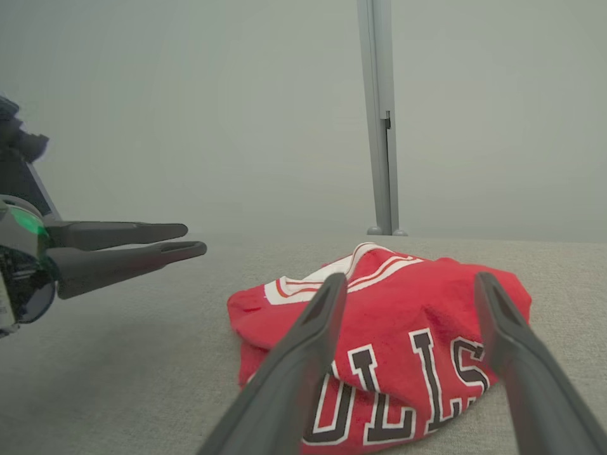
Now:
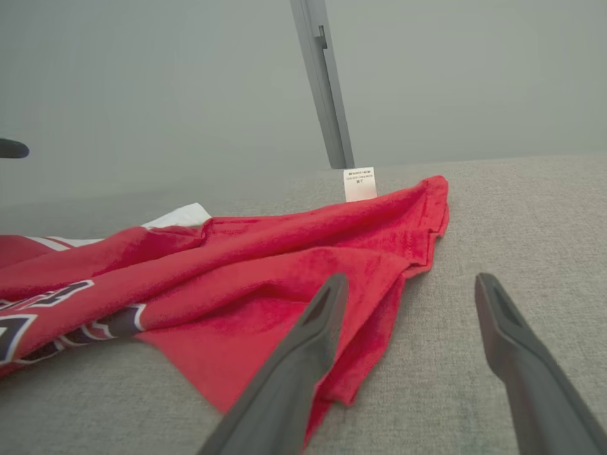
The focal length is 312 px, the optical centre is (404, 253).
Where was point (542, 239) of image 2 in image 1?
[583, 330]
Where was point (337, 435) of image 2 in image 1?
out of view
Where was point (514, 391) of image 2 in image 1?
on the gripper
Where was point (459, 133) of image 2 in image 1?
[498, 208]
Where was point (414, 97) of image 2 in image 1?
[460, 174]
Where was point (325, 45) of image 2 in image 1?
[389, 126]
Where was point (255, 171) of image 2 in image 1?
[309, 222]
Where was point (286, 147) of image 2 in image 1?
[340, 204]
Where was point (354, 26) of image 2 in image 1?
[415, 114]
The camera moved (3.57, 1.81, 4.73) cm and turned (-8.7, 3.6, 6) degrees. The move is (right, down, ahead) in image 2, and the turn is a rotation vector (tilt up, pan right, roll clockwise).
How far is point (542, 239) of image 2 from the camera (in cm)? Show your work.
Match in image 1: (583, 330)
Lens distortion: small
Corrected for the turn = (583, 330) rotated by (8.7, -3.6, -6) degrees = (559, 263)
Shift in y = 263 - 239 = 24 px
Pixels from centre = 263 - 253 = 10 px
Depth = (focal length * move down - pixels from centre * move ahead) / shift = (312 * 1.81 - 10 * 4.73) / 24 = (564.72 - 47.3) / 24 = 517.42 / 24 = 21.6 cm
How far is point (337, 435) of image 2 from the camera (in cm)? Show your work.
Match in image 1: out of view, so can't triangulate
Depth ≈ 12.3 cm
